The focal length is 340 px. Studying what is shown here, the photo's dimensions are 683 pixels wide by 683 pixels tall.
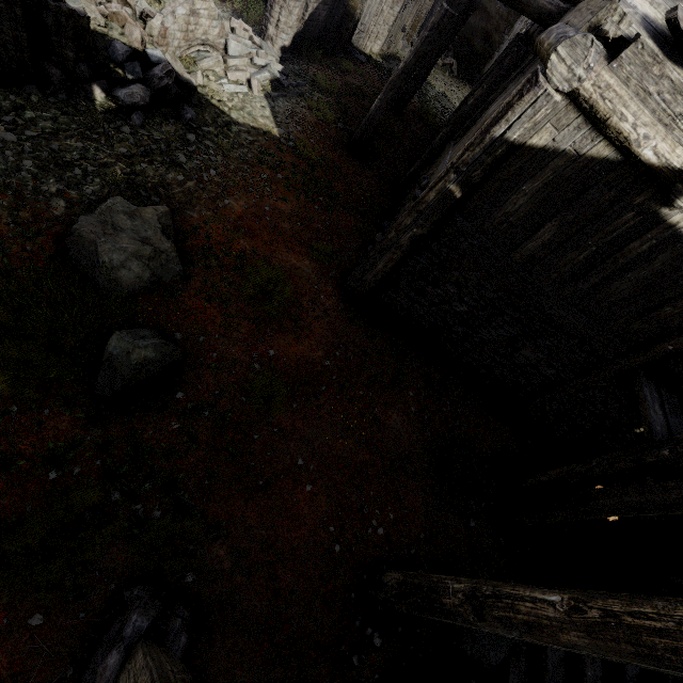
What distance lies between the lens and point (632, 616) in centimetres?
242

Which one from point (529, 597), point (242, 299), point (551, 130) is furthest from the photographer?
point (242, 299)

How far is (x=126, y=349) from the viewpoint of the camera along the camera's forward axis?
4426mm

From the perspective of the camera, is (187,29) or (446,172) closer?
(446,172)

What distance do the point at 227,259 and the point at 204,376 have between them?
2.45 metres

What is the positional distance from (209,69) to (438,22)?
5.82 m

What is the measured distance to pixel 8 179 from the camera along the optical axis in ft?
18.0

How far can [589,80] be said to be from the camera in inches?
175

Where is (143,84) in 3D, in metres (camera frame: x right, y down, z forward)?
(-4.26, -5.53, 7.36)

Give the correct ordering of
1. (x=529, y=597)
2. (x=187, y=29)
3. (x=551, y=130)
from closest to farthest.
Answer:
(x=529, y=597)
(x=551, y=130)
(x=187, y=29)

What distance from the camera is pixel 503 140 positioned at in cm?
500

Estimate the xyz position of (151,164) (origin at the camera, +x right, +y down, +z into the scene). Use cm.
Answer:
(-383, -355, 687)

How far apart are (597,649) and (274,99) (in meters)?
12.4

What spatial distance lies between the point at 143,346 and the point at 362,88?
1357 centimetres

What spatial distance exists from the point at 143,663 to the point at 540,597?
3142mm

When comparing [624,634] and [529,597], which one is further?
[529,597]

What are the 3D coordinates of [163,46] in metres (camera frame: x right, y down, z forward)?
(-4.30, -7.15, 8.27)

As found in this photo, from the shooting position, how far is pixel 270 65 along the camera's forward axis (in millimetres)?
9766

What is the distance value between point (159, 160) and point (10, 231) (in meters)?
3.04

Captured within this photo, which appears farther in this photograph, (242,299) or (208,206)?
(208,206)

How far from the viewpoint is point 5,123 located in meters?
5.93

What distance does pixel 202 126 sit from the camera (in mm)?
7934

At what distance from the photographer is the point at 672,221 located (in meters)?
5.16
